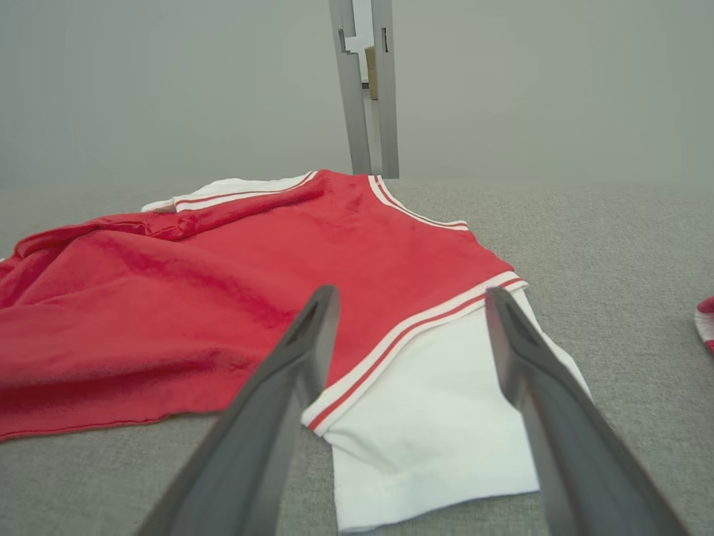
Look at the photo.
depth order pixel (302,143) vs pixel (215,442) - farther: pixel (302,143)
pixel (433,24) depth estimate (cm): 57.4
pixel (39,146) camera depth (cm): 85.5
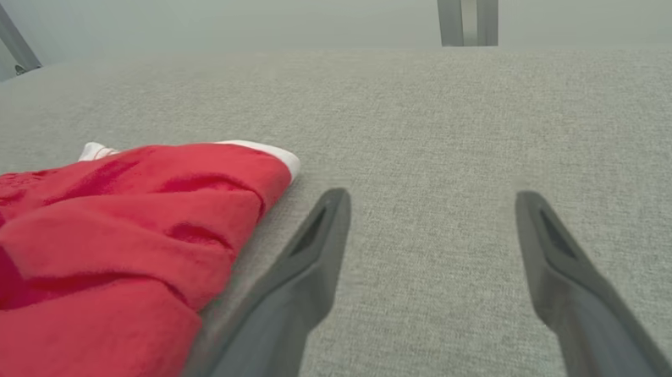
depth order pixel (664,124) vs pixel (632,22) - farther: pixel (632,22)
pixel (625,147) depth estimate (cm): 21.0
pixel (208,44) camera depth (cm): 85.5
